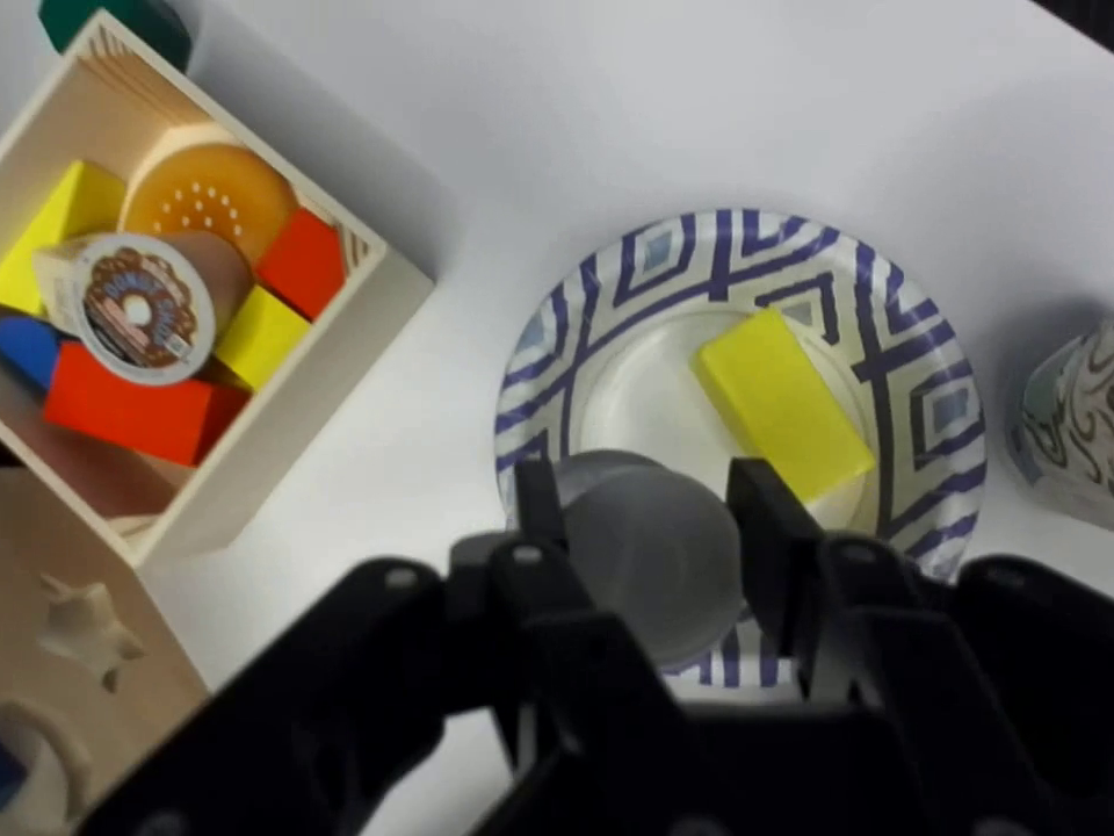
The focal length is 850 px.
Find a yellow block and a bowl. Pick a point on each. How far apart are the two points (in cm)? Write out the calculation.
Yellow block: at (785, 408), depth ≈ 26.7 cm
Bowl: at (947, 408), depth ≈ 25.9 cm
Gap in the image plane ≈ 4.7 cm
Depth gap = 26.7 - 25.9 = 0.8 cm
Total distance = sqrt(gap in the image plane^2 + depth gap^2) = sqrt(4.7^2 + 0.8^2) = 4.8 cm
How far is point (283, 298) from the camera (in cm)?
30.2
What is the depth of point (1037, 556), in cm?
28.6
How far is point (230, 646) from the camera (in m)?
0.326
